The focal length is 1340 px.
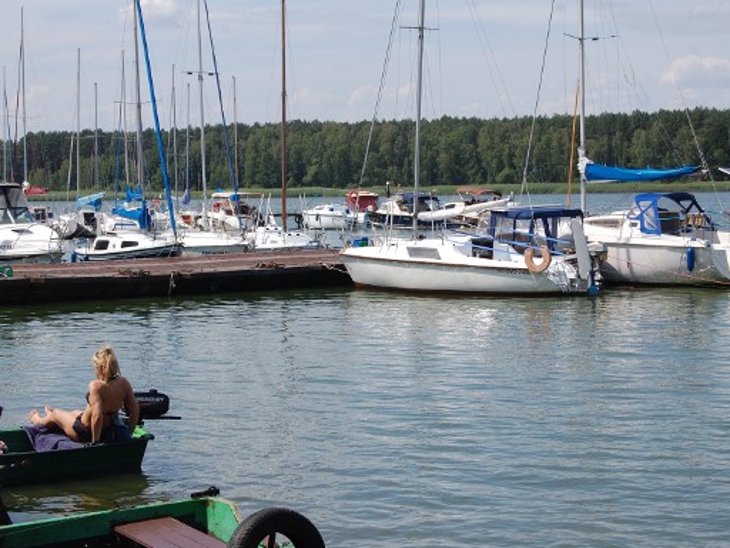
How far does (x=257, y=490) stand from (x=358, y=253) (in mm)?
23445

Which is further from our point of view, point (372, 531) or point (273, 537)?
point (372, 531)

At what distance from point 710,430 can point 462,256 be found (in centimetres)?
1882

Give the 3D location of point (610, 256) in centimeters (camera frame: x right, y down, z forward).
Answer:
(718, -52, 3914)

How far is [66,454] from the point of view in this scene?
15.2 m

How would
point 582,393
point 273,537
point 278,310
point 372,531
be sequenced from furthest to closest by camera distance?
point 278,310, point 582,393, point 372,531, point 273,537

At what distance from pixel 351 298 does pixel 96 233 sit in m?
15.9

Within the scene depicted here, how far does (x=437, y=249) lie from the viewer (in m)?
37.4

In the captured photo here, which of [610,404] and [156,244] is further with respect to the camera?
[156,244]

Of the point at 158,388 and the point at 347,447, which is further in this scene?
the point at 158,388

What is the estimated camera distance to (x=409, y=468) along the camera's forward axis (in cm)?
1649

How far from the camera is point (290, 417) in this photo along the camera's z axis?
65.7 ft

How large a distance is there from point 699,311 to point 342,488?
19.8 m

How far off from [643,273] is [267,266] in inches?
433

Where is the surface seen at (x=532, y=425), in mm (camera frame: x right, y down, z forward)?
(2389, 2165, 19146)

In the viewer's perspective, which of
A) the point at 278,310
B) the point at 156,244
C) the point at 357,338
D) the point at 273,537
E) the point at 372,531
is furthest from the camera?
the point at 156,244

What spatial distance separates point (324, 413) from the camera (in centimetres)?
2030

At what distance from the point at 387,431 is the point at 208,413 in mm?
3141

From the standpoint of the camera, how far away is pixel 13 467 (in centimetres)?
1451

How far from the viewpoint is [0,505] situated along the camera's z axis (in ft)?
38.9

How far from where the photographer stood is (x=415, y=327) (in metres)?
31.5

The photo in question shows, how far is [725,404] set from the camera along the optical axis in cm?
2071

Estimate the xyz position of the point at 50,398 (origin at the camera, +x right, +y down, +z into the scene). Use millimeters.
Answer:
(-5115, 2030, 21928)
